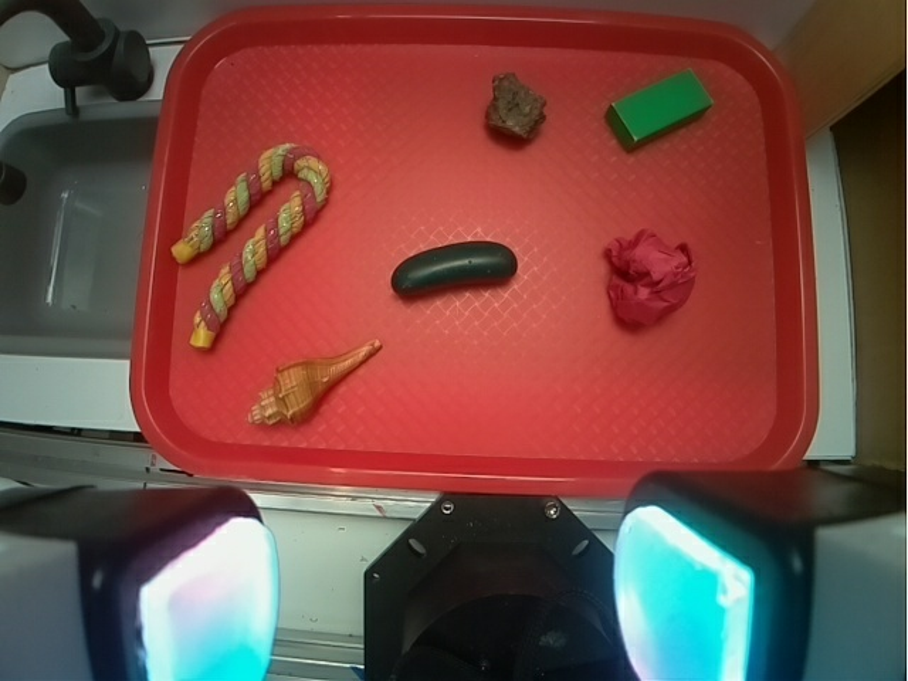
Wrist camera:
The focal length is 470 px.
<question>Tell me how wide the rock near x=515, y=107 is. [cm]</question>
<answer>Roughly 3.4 cm.</answer>
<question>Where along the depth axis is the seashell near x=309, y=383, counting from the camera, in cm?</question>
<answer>Its depth is about 26.7 cm.</answer>
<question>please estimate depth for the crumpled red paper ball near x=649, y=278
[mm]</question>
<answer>That's 254 mm.</answer>
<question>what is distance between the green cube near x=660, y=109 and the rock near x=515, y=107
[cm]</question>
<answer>Just about 9.2 cm.</answer>
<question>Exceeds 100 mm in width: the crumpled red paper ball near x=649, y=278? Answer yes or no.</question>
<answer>No</answer>
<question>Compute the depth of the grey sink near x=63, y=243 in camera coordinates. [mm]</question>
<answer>The depth is 306 mm.</answer>
